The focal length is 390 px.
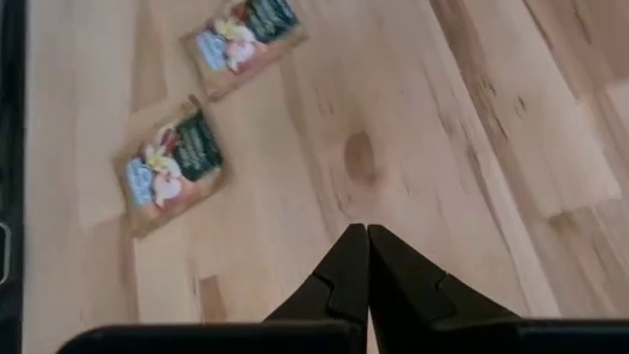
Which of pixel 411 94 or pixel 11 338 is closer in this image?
pixel 411 94

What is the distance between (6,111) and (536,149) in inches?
15.25

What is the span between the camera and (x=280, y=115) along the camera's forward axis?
0.784 feet

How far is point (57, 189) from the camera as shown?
0.952 feet

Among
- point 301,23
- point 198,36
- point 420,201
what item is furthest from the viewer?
point 198,36

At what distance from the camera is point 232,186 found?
238 millimetres

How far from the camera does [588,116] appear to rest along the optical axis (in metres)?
0.178

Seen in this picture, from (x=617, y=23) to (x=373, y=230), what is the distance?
18.1cm

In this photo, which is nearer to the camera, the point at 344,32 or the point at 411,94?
the point at 411,94

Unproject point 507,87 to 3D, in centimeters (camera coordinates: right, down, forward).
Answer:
(9.9, -4.6, 19.5)

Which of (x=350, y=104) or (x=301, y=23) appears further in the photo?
(x=301, y=23)

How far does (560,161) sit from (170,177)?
218mm

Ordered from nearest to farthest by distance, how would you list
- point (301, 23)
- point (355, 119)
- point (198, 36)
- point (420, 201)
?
point (420, 201) < point (355, 119) < point (301, 23) < point (198, 36)

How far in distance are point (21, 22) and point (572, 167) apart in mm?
442

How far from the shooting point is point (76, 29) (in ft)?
1.076

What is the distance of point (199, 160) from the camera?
0.809ft

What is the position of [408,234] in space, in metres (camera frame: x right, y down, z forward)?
(0.047, 0.029, 0.195)

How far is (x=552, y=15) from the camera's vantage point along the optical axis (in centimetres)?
19.6

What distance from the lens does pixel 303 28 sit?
0.248 meters

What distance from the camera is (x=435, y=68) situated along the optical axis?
8.32 inches

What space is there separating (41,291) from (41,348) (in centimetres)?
3.6

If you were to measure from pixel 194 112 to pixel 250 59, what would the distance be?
1.96 inches

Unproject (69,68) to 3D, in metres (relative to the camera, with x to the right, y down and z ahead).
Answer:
(-0.195, -0.087, 0.319)
